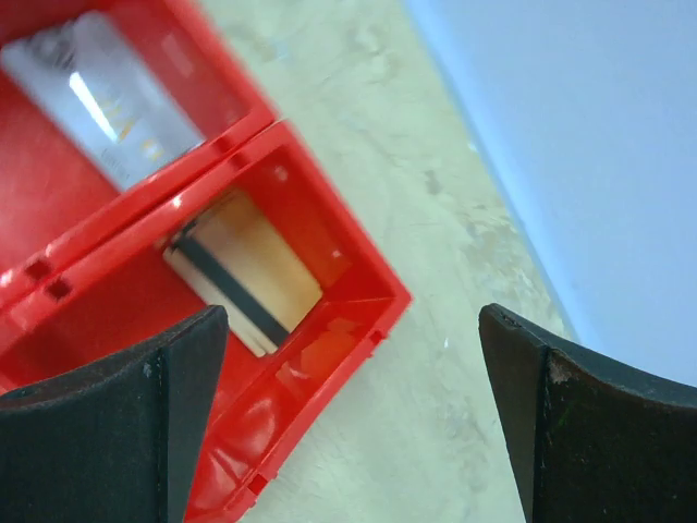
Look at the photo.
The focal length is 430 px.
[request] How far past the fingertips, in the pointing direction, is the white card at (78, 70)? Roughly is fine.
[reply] 146 millimeters
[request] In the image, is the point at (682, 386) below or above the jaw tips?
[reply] Below
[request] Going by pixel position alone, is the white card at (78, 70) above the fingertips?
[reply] Yes
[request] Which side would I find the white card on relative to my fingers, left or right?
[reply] Left
